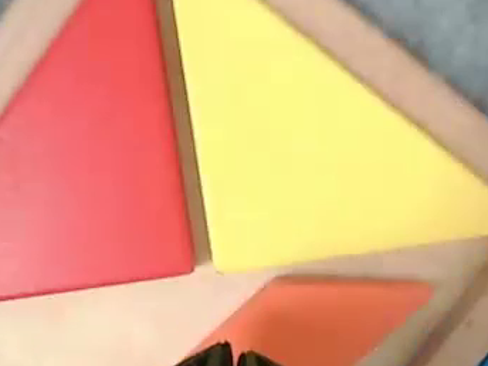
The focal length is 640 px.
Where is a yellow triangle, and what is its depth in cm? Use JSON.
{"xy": [315, 172], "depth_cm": 13.2}
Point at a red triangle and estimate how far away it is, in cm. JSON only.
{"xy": [65, 202], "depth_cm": 13.1}
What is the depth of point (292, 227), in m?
0.133
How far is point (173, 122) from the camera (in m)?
0.131
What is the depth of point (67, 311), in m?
0.142
